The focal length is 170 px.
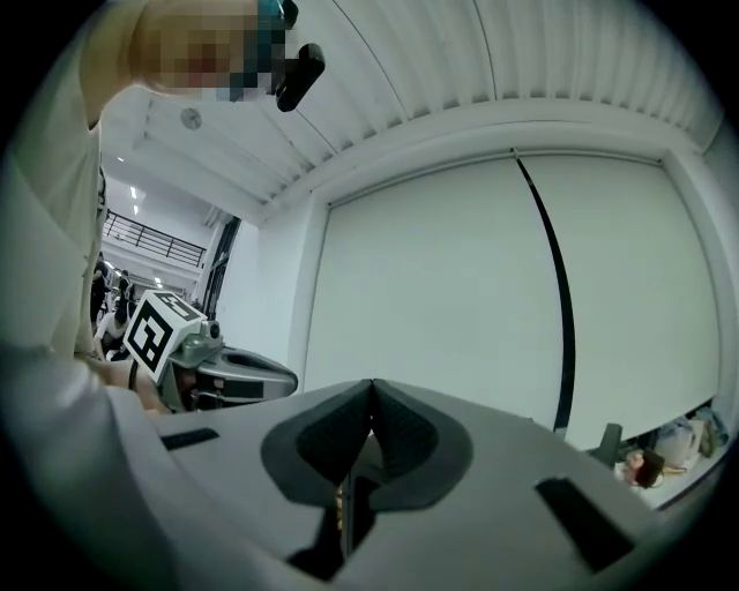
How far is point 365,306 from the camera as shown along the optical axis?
49.16 inches

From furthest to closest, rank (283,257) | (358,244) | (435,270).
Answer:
1. (283,257)
2. (358,244)
3. (435,270)

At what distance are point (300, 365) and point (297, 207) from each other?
1678mm

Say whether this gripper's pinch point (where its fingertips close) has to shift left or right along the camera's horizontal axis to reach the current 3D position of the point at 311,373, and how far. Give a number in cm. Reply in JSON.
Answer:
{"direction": "left", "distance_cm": 50.7}

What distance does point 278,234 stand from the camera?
5.963 ft

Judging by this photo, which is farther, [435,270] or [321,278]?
[321,278]

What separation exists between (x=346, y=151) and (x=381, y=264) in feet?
4.036

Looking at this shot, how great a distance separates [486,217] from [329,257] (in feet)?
4.269

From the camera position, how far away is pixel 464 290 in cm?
96.1

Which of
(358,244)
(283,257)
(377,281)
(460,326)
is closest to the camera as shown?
(460,326)

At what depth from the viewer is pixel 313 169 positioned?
163.8cm

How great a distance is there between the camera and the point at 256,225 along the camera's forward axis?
220.0 centimetres

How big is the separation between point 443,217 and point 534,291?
749 mm

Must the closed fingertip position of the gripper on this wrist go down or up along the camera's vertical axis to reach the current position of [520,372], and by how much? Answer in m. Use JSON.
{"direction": "down", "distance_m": 0.350}

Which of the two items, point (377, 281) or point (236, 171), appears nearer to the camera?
point (377, 281)

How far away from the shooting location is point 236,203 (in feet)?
5.919

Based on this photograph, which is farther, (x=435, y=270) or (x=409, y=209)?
(x=409, y=209)

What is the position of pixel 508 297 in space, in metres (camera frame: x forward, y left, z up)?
(0.836, -0.760, -0.002)

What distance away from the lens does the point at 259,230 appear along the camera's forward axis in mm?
2213

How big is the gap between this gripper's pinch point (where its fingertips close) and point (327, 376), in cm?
132.8

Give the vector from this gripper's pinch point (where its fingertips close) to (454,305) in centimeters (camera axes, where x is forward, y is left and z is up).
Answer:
(86.6, -48.6, 0.3)

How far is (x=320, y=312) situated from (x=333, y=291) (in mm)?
210

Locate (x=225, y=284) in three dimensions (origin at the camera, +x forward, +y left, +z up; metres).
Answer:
(2.494, 2.549, 0.215)

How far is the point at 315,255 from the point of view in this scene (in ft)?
5.256

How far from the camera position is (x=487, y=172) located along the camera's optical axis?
1.017 metres

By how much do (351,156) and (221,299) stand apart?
2993mm

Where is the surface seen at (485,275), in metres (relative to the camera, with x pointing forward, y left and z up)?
(0.920, -0.662, 0.127)
